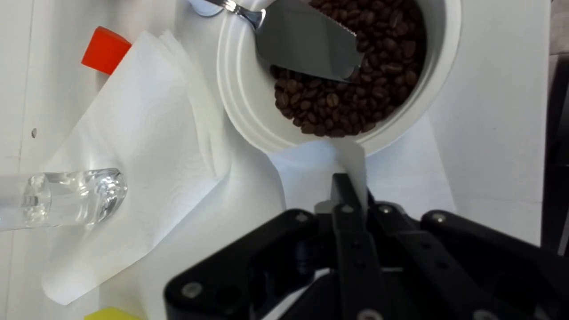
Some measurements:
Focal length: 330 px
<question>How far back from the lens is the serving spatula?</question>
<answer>Close to 23.6 cm.</answer>
